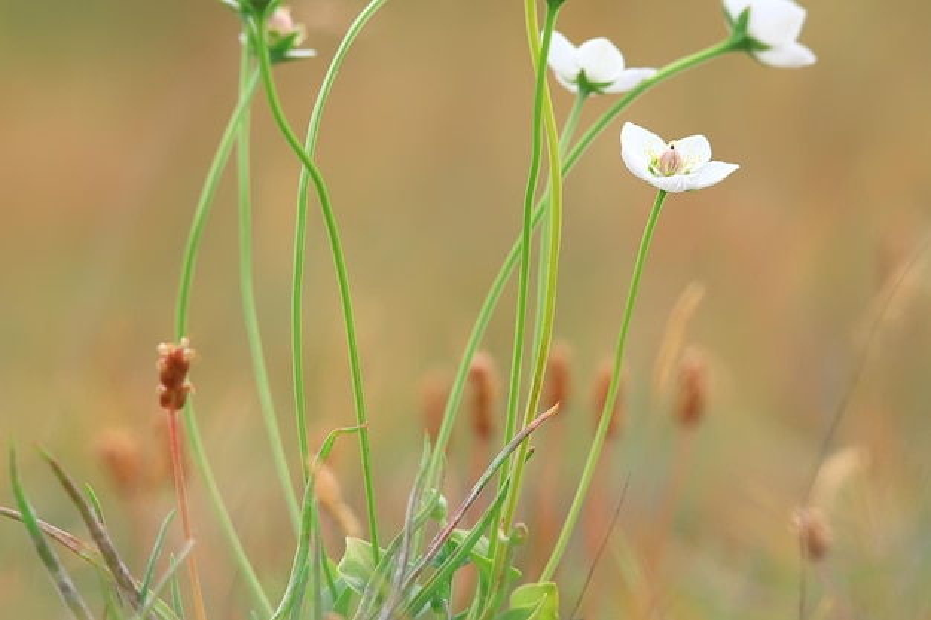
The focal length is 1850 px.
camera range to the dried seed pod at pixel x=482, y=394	18.1 inches
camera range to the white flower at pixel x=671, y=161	15.5 inches
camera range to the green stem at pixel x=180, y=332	16.6 inches
